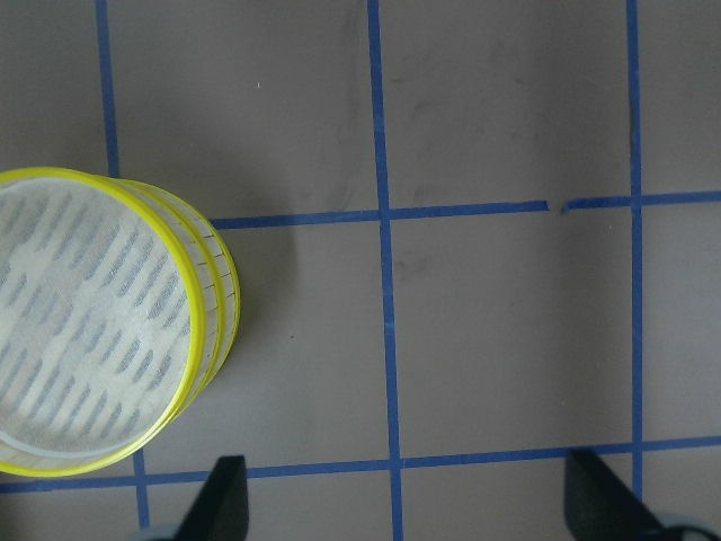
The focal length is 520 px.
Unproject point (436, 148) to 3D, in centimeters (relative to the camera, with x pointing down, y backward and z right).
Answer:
(-10.9, -47.5, 6.3)

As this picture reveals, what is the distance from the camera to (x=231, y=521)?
127 mm

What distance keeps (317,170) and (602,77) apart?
0.274 meters

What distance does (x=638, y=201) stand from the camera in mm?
484

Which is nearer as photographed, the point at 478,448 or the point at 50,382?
the point at 50,382

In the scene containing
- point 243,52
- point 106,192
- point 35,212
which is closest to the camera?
point 106,192

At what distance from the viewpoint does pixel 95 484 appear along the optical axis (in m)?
0.495

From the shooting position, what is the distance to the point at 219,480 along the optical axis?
5.05 inches

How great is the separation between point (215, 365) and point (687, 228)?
44.6 centimetres

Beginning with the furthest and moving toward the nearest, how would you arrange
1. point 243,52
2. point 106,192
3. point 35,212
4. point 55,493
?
point 55,493, point 243,52, point 35,212, point 106,192

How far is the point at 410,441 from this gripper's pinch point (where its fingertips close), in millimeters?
357

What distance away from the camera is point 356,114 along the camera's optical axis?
0.471 metres

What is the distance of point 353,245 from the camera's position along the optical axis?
1.579 ft

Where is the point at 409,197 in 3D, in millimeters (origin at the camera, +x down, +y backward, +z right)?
(-64, -479, 39)

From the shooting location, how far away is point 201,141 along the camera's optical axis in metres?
0.470

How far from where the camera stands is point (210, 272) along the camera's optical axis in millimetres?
406

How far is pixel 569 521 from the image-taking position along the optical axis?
0.471 feet

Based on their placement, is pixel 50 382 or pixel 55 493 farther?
pixel 55 493

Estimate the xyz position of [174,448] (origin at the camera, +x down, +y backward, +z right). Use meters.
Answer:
(0.172, -0.494, -0.184)

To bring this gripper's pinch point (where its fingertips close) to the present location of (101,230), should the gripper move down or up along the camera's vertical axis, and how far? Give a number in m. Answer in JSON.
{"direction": "up", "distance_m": 0.088}

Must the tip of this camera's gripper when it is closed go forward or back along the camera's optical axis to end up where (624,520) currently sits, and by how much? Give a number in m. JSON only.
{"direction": "back", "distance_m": 0.048}

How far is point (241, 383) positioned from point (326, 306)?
10.9 cm

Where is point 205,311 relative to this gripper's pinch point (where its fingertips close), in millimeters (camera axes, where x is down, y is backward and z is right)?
(-28, -215, -127)

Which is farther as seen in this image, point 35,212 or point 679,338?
point 679,338

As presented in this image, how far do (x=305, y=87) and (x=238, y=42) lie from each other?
0.071m

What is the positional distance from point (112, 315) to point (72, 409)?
81 millimetres

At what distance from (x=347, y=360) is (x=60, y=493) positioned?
304mm
